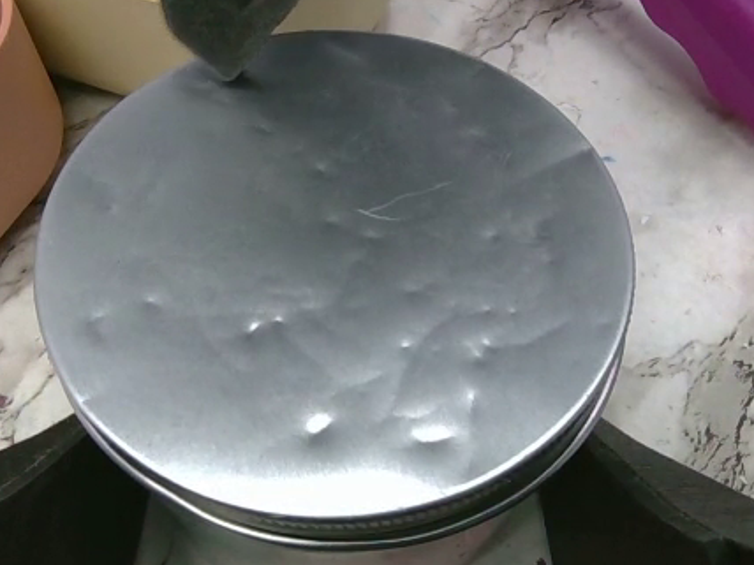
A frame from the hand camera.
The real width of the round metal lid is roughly 8 cm.
